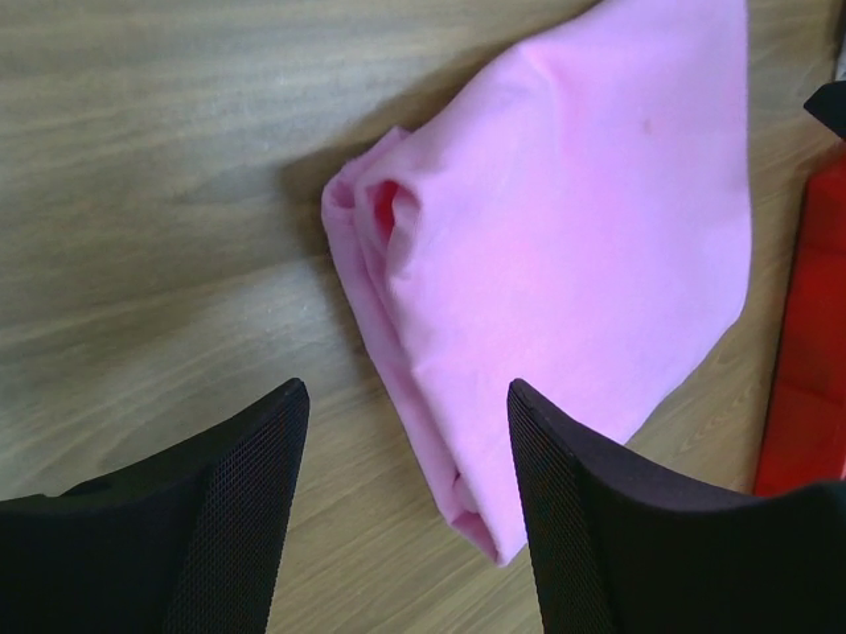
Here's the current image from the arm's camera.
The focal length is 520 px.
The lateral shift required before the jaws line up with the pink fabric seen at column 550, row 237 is 6.0 centimetres to the right.
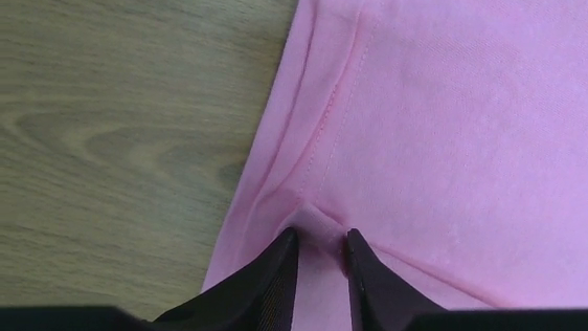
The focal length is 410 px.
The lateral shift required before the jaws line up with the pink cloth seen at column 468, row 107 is 5.4 centimetres to the right.
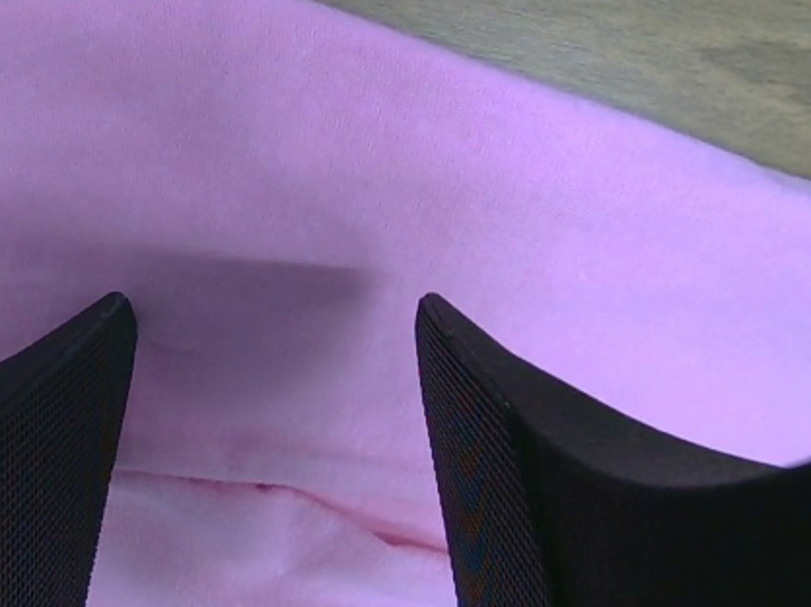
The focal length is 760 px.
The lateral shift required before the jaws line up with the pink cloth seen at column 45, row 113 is 4.2 centimetres to the left.
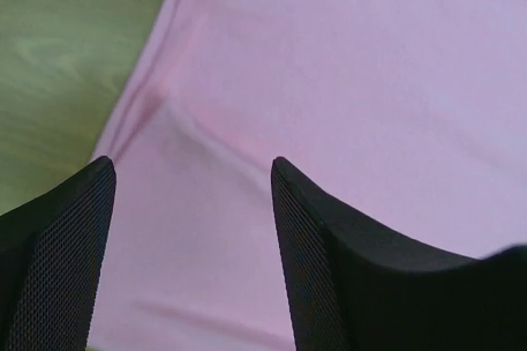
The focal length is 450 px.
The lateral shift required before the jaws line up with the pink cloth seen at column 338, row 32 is 8.9 centimetres to the right.
